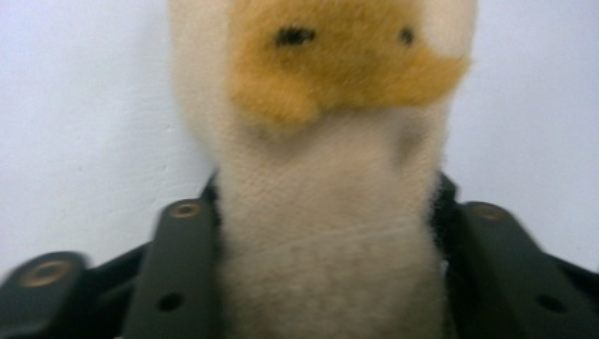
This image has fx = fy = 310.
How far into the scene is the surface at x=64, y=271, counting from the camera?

2.3 in

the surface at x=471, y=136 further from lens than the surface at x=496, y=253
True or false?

true

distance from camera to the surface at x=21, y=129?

4.4 in

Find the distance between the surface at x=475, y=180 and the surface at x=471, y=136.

0.7 in

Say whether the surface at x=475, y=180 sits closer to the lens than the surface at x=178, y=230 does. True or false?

false

